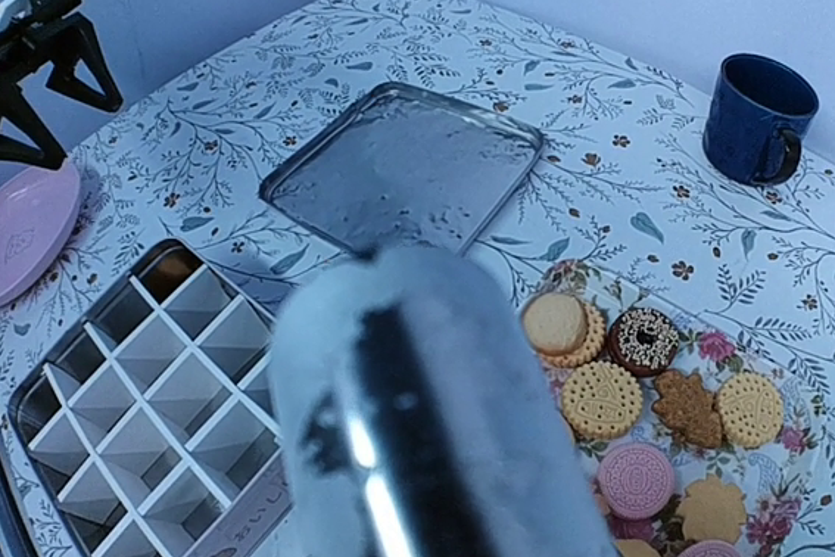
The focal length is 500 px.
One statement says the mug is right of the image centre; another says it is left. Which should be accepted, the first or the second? The first
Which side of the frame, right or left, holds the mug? Right
